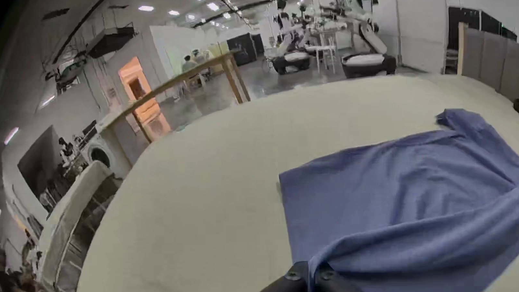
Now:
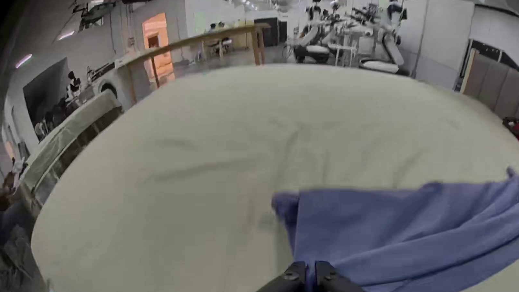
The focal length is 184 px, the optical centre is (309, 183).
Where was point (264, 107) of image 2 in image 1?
[241, 212]
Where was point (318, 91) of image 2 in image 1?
[304, 155]
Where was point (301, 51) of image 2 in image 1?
[281, 62]
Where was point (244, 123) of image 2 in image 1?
[223, 253]
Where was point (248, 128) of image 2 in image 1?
[230, 267]
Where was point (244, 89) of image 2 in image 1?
[217, 167]
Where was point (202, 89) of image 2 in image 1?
[176, 167]
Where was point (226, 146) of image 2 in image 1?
out of view
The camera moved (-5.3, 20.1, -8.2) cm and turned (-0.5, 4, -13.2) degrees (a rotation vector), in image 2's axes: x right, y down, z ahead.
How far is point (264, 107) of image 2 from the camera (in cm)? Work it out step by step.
Match in image 1: (241, 212)
Lens distortion: too large to triangulate
Depth by eye ~ 40.8 cm
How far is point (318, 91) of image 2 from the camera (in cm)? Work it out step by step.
Match in image 1: (304, 155)
Lens distortion: too large to triangulate
Depth by eye ~ 50.6 cm
